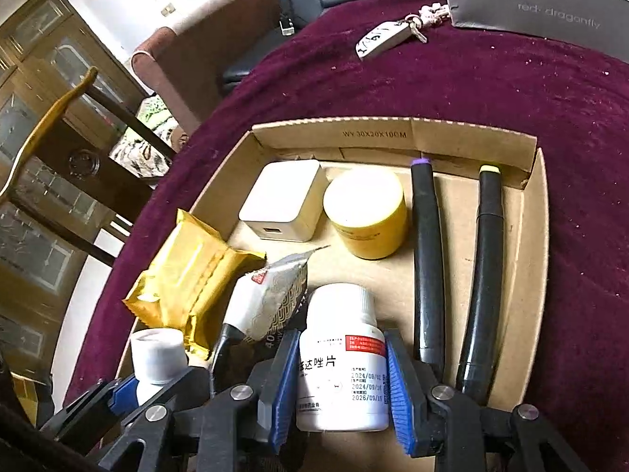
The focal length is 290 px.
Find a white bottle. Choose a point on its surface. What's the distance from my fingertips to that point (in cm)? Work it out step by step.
Where the fingertips would meet: pixel (342, 346), depth ≈ 12.9 cm
White bottle: pixel (342, 388), depth ≈ 9.1 cm
Ahead = object depth - fingertip depth = 9.1 - 12.9 = -3.8 cm
Right of the fingertips ≈ 0.0 cm
Down from the fingertips ≈ 0.4 cm
Total distance = √(ahead² + right² + down²) = √((-3.8)² + 0.0² + 0.4²) = 3.8 cm
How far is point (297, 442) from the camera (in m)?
0.11
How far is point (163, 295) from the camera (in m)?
0.15
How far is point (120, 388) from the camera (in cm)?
11.6
